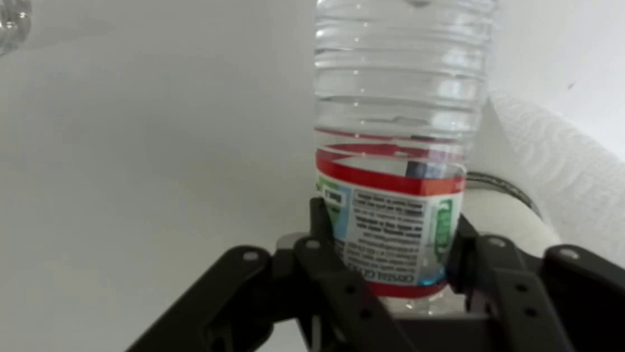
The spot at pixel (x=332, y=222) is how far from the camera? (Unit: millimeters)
141 mm
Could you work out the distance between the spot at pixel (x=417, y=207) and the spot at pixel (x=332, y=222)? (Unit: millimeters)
29 mm
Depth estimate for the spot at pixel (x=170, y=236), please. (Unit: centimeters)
30.9 cm
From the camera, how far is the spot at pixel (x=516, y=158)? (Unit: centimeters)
26.8 cm
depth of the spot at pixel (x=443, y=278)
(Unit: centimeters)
14.1 cm
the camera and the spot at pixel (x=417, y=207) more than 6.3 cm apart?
yes
